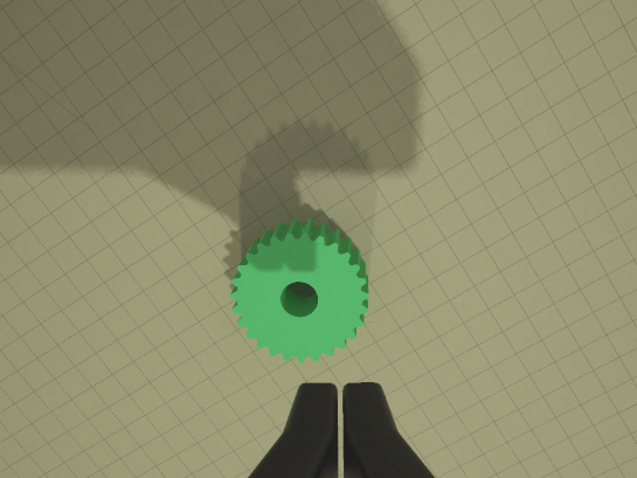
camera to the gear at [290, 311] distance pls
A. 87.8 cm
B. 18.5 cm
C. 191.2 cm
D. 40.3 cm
B
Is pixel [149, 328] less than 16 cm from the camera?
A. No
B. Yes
A
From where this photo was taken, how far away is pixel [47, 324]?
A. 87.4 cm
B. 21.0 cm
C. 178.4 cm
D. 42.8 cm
B
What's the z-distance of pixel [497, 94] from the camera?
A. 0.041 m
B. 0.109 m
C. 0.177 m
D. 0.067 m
C
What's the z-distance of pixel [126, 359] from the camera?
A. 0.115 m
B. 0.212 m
B
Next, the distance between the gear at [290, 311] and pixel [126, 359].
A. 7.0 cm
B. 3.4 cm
A
